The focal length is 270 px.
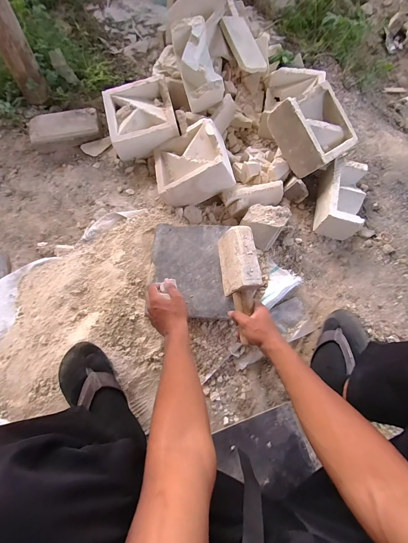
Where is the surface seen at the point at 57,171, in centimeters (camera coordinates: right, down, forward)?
(-46.9, -31.9, 86.5)

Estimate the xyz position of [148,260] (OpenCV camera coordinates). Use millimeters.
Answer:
(-143, -29, 688)

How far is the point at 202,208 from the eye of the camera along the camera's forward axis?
2.654 feet

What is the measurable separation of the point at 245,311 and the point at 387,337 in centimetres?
40.5

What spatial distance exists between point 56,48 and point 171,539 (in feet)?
4.131

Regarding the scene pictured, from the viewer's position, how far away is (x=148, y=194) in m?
0.823

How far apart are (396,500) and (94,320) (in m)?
0.583

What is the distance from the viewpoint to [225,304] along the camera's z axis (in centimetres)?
64.7

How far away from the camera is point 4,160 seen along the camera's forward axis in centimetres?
87.7

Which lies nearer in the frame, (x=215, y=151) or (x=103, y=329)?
(x=103, y=329)

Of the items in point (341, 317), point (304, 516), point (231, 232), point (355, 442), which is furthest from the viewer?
point (341, 317)

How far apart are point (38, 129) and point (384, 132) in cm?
114.8

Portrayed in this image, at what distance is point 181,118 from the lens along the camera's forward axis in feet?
2.801

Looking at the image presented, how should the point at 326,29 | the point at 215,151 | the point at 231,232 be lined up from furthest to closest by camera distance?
the point at 326,29, the point at 215,151, the point at 231,232

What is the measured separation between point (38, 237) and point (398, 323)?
3.328 feet

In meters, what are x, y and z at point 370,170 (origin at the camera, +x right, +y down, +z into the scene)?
(0.527, -0.319, 0.857)

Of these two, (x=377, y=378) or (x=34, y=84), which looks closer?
(x=377, y=378)

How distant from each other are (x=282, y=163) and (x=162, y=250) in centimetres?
43.8

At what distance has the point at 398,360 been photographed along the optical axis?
0.400 meters

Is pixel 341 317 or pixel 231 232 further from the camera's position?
pixel 341 317

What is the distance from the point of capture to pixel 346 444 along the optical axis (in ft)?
1.081

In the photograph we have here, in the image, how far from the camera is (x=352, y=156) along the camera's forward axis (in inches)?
35.17

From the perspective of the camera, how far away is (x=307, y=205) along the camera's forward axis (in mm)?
839
